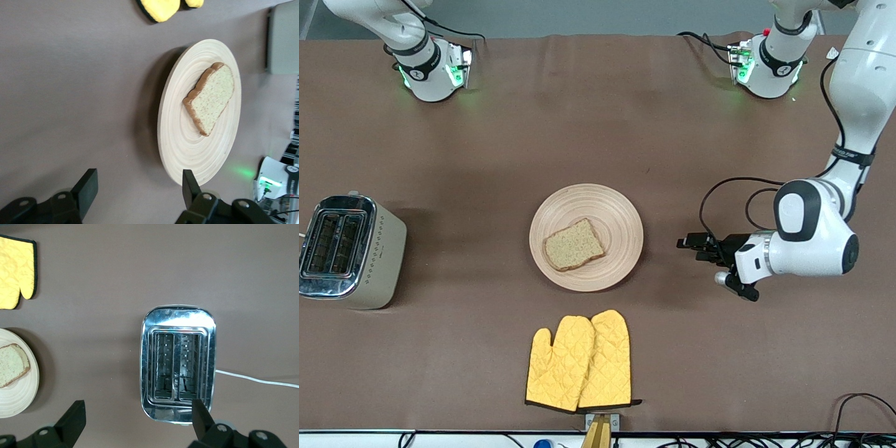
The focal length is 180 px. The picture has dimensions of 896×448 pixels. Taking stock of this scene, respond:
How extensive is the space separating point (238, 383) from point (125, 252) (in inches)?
19.93

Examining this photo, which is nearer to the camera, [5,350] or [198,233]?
[198,233]

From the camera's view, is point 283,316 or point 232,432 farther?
point 283,316

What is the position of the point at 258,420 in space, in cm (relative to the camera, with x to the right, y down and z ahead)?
(31.7, 24.8, 52.8)

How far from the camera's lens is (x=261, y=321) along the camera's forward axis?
50.2 cm

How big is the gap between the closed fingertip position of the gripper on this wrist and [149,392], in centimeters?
22.6

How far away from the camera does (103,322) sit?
560 mm

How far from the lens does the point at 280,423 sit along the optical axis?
0.520m

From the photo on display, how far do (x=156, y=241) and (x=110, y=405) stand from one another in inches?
20.49

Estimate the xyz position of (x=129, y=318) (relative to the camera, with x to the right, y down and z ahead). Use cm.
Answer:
(-6.4, -5.7, 54.8)

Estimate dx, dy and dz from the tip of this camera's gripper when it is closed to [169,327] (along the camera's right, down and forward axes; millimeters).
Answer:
(49, -79, 194)

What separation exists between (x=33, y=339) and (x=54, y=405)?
0.233 metres

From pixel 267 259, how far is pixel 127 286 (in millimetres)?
394

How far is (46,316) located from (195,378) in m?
0.500

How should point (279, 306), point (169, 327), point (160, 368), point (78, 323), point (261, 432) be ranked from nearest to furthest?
1. point (261, 432)
2. point (169, 327)
3. point (160, 368)
4. point (279, 306)
5. point (78, 323)

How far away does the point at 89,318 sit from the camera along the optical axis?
0.564 meters

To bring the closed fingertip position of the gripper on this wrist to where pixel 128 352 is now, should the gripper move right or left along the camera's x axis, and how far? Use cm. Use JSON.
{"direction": "left", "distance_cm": 5.8}

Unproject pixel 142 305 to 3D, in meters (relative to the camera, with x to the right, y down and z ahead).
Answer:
(-0.025, -0.095, 0.540)

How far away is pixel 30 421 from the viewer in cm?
62.4

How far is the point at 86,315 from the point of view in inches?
22.23

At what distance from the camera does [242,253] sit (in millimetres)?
493

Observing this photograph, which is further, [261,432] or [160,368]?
[160,368]

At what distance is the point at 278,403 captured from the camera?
1.694 ft

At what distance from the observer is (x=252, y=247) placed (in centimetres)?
48.8

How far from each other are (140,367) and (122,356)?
0.639ft

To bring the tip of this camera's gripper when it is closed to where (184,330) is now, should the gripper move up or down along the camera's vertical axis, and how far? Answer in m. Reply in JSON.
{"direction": "up", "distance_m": 0.071}

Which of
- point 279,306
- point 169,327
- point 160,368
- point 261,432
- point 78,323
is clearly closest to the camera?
point 261,432
